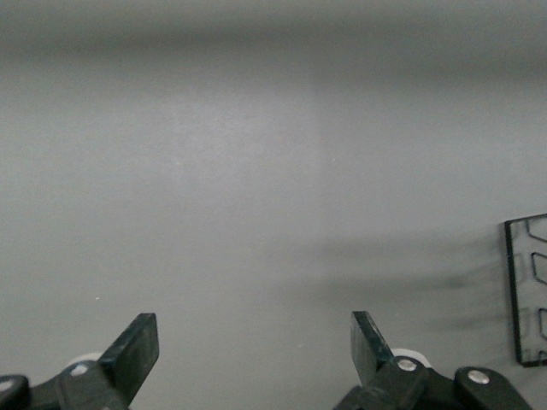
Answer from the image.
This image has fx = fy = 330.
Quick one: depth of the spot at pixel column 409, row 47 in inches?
About 18.5 in.
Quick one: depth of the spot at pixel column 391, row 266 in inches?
About 19.7 in.
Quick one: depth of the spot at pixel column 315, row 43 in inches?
About 18.7 in.
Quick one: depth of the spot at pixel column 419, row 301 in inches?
About 19.8 in.
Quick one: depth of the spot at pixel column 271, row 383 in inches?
About 20.6 in.
